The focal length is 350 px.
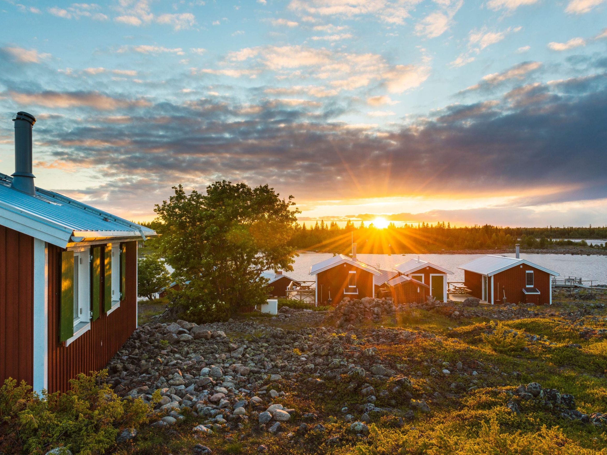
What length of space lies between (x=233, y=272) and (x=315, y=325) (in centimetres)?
530

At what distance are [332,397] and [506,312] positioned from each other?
16635mm

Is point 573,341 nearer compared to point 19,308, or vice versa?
point 19,308

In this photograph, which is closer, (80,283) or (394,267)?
(80,283)

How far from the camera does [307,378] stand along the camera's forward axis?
317 inches

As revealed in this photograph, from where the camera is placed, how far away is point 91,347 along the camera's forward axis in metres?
7.61

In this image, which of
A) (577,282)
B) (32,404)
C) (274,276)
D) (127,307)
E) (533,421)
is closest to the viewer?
(32,404)

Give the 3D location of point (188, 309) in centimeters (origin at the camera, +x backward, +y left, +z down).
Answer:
(-1952, 624, 446)

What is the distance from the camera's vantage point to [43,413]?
15.7 feet

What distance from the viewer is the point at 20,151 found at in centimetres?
795

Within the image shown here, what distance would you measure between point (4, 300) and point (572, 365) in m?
12.7

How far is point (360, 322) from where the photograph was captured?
1653 cm

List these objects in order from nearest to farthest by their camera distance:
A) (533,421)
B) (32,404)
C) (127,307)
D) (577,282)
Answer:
1. (32,404)
2. (533,421)
3. (127,307)
4. (577,282)

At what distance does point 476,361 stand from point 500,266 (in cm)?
2399

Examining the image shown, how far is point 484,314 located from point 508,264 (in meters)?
13.4

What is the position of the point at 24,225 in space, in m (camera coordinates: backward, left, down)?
(-5.37, 4.11, -0.02)

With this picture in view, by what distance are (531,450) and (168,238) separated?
16861mm

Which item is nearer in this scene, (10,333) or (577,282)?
(10,333)

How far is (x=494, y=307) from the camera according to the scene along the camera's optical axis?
22.6 metres

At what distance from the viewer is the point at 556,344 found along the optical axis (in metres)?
10.6

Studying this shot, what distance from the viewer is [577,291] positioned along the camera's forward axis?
36.9 metres

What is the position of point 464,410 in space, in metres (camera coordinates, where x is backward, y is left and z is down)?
(-6.51, -2.99, 3.42)

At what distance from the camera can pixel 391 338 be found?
1173cm
